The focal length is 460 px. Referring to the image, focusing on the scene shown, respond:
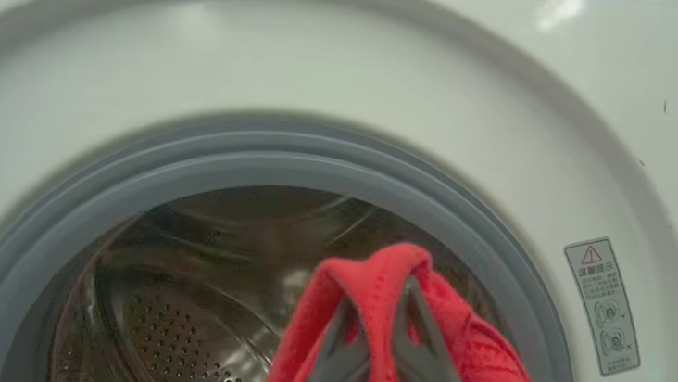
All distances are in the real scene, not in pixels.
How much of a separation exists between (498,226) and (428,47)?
9.5 centimetres

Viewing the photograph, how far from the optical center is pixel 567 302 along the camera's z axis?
0.23m

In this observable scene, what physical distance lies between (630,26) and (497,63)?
0.234ft

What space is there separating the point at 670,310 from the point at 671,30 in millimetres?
149

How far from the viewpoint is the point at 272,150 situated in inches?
8.41

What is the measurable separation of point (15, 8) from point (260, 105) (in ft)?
0.35

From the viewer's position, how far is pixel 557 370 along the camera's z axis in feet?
0.76

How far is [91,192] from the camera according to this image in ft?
0.70

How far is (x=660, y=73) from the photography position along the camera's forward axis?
0.692 ft

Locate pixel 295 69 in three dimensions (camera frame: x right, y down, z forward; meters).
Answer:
(-0.019, -0.055, 0.208)

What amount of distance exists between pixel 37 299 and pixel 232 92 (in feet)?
0.44

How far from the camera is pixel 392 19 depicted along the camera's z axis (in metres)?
0.21

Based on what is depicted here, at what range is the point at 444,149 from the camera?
0.22 meters

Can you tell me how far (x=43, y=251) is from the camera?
8.40 inches

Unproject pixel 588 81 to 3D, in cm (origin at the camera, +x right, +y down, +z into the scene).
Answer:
(12.1, -5.3, 20.8)

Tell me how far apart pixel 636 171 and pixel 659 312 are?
0.09m

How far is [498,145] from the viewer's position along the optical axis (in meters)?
0.22

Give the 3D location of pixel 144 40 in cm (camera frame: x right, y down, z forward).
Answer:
(-8.3, -6.5, 20.5)
